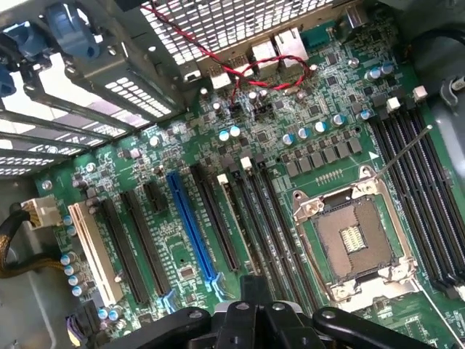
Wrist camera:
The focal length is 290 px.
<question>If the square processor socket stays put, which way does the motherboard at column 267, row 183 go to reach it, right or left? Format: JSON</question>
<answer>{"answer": "right"}</answer>
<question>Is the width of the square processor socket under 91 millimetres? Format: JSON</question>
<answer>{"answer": true}</answer>
